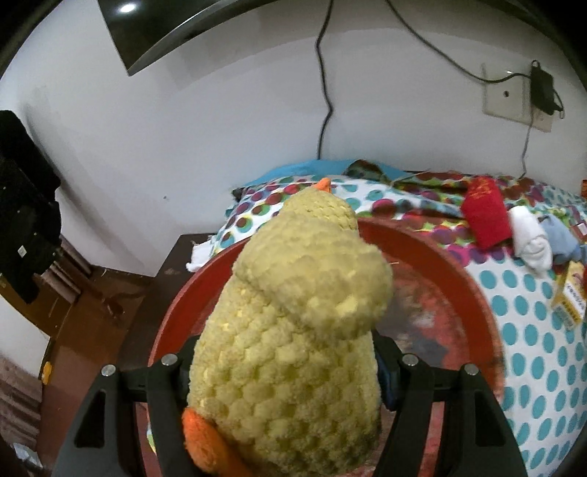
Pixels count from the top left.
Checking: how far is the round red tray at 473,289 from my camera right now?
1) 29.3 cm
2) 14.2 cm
2
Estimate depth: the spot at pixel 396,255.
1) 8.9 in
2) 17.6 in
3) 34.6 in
1
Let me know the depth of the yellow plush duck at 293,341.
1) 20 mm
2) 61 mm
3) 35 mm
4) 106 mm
2
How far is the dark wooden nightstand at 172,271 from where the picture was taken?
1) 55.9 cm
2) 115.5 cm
1
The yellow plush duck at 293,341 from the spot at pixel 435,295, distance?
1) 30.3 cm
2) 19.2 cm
2
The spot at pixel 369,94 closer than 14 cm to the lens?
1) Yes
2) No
2
